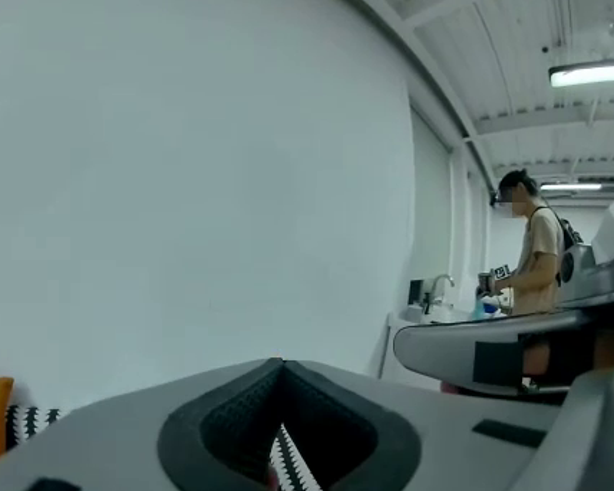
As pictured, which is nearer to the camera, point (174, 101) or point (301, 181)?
point (174, 101)

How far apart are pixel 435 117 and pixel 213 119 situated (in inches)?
95.83

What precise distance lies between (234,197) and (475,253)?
399.5 centimetres

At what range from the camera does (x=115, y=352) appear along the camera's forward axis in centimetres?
33.8

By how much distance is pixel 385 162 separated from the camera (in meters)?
1.037

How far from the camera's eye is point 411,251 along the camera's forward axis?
1.224 metres

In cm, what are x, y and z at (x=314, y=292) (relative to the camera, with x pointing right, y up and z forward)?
(2.8, -15.8, 72.3)

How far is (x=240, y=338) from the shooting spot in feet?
1.789

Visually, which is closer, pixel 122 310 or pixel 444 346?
pixel 444 346

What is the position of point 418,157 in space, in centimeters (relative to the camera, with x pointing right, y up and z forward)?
(97.3, 76.4, 175.0)

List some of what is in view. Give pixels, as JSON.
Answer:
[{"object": "strip light", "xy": [611, 75]}]

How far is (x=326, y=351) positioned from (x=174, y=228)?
0.668 meters

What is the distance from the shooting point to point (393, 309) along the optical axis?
1.106 m

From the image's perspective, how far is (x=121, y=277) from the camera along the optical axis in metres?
0.361

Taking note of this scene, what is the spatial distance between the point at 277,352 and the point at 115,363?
17.73 inches

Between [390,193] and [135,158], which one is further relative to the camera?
[390,193]

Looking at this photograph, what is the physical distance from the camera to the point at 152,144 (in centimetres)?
40.0

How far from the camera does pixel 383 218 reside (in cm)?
101.3
